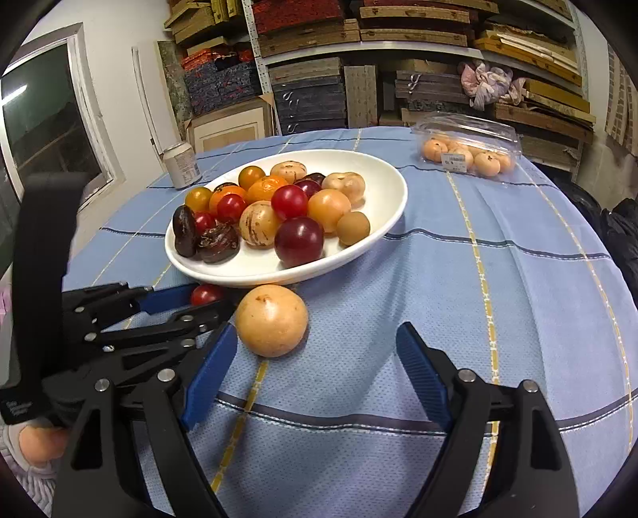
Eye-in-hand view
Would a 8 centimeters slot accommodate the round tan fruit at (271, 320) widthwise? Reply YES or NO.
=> YES
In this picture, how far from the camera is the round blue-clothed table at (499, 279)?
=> 15.9 centimeters
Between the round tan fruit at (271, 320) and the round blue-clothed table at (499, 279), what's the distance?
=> 17.7 centimeters
